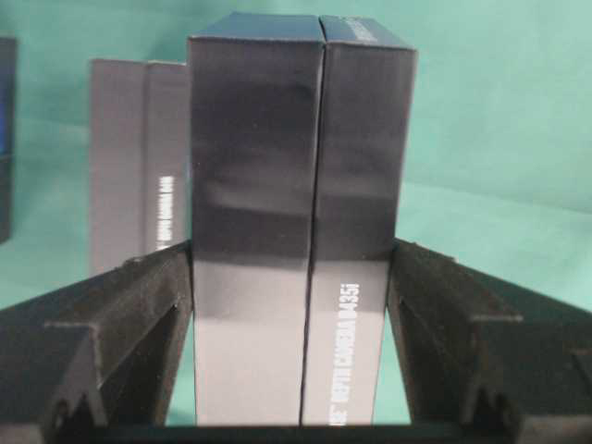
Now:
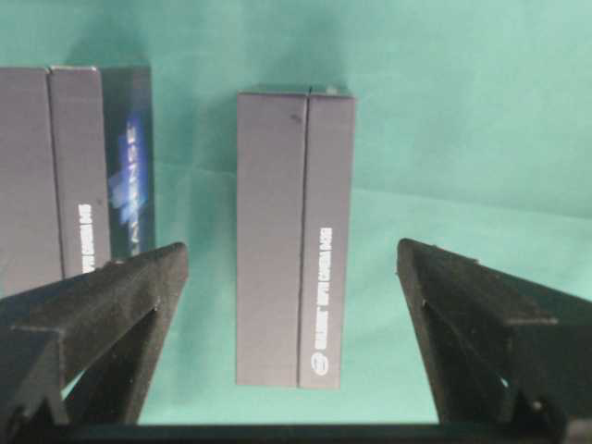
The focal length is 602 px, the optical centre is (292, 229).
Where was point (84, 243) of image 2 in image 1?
[163, 210]
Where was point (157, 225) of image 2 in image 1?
hidden
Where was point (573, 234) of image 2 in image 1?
[574, 228]
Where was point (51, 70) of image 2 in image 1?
[148, 64]
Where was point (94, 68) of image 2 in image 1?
[182, 63]
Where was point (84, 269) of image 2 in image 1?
[161, 232]
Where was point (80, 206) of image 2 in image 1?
[162, 179]
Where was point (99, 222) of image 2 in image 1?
[176, 193]
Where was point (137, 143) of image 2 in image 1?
hidden
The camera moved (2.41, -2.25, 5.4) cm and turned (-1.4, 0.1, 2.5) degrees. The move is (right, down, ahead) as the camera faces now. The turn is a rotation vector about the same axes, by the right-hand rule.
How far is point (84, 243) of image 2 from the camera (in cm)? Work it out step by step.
Match in image 1: (163, 210)
Lens distortion: small
With the camera's turn undone = (163, 210) rotated by (1.4, -0.1, -2.5) degrees = (161, 201)
Shift in x = 161 - 84 = 77 px
Pixels from centre = 161 - 292 = -131 px
Depth = (focal length * move right - pixels from centre * move ahead) / shift = (602 * 2.41 - (-131) * 5.4) / 77 = (1450.82 - (-707.4)) / 77 = 2158.22 / 77 = 28.0 cm
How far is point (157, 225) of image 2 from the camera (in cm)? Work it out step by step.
Match in image 1: hidden, so can't triangulate
Estimated depth ≈ 37.4 cm
